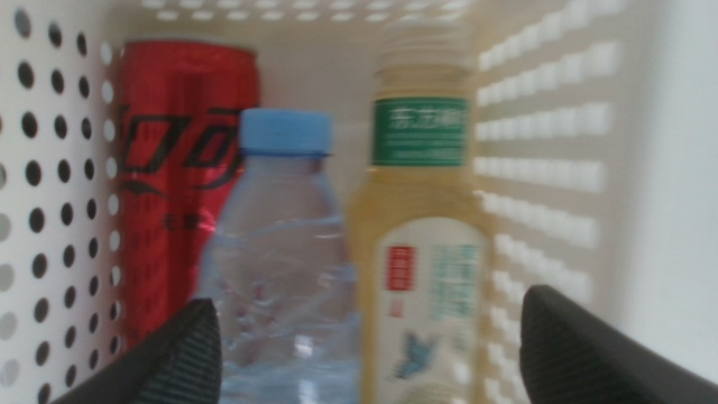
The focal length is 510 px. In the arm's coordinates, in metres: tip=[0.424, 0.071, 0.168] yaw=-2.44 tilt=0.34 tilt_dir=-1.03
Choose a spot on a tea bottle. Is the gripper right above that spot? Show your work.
Tea bottle: pixel (422, 247)
Where the gripper would land: (360, 277)
Gap right in the picture: about 0.025 m
Gap up in the picture: about 0.011 m
Picture right, in the arm's axes = (cos(yaw), sin(yaw)) = (cos(-2.44), sin(-2.44)) = (-0.764, -0.645)
Picture up, in the arm's axes = (-sin(yaw), cos(yaw)) = (0.645, -0.764)
Move = gap right * picture right + gap up * picture up = 0.025 * (-0.764, -0.645) + 0.011 * (0.645, -0.764) = (-0.012, -0.025) m
Target = tip + move = (0.424, 0.071) + (-0.012, -0.025) = (0.412, 0.046) m
Distance to move = sqrt((-0.012)^2 + (-0.025)^2) = 0.028 m
Lined up (within 0.02 m)? 0.028 >= 0.02, so no
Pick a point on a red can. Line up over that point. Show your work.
Red can: pixel (185, 157)
Where the gripper would land: (360, 277)
Gap right in the picture: about -0.070 m
Gap up in the picture: about 0.049 m
Picture right, in the arm's axes = (cos(yaw), sin(yaw)) = (cos(-2.44), sin(-2.44)) = (-0.764, -0.645)
Picture up, in the arm's axes = (-sin(yaw), cos(yaw)) = (0.645, -0.764)
Move = gap right * picture right + gap up * picture up = -0.070 * (-0.764, -0.645) + 0.049 * (0.645, -0.764) = (0.085, 0.008) m
Target = tip + move = (0.424, 0.071) + (0.085, 0.008) = (0.509, 0.079) m
Distance to move = sqrt(0.085^2 + 0.008^2) = 0.085 m
Lined up before moving (within 0.02 m)? 0.085 >= 0.02, so no
